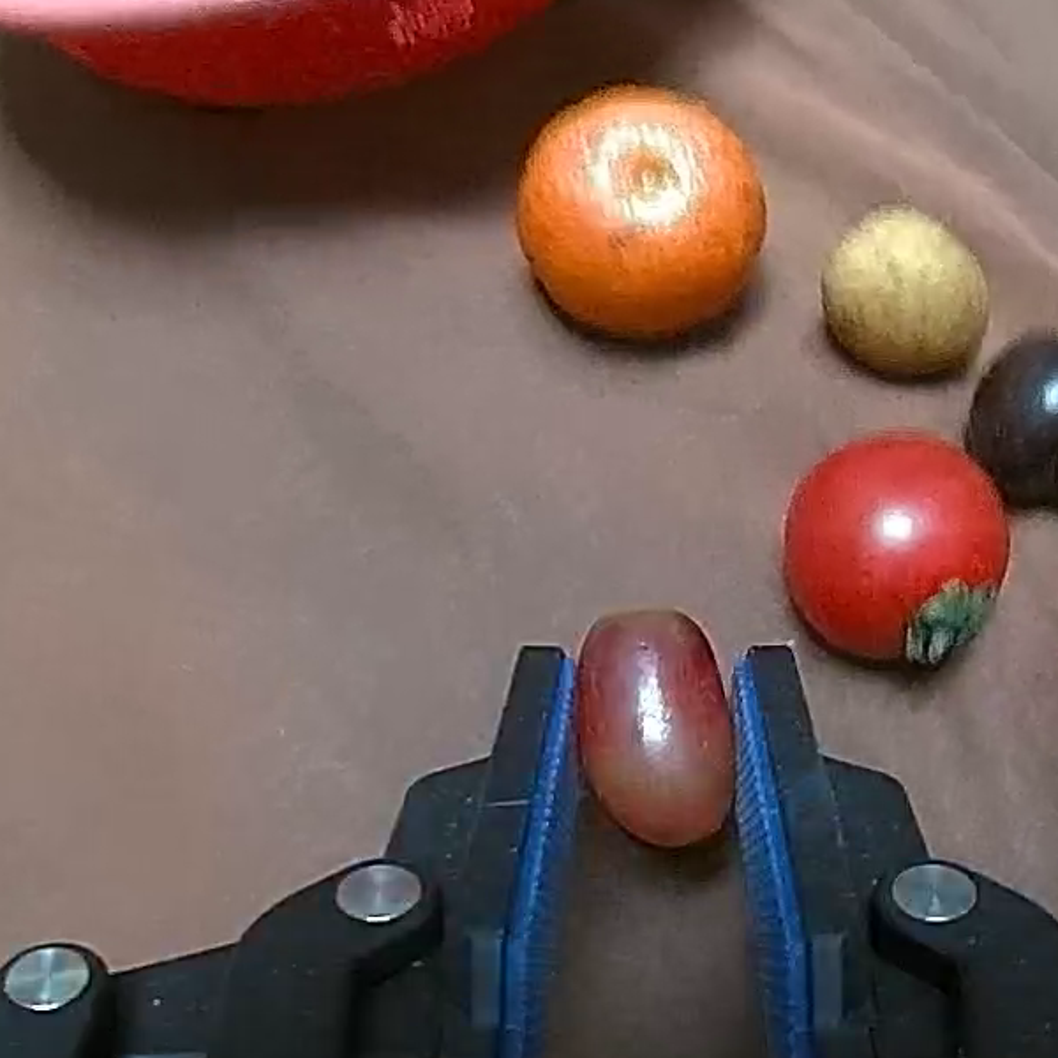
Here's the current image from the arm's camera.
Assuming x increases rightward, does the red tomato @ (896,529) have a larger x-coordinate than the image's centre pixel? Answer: yes
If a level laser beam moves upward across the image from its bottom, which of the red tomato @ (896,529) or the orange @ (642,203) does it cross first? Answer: the red tomato
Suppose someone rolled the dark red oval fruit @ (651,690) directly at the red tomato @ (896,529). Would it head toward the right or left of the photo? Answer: right
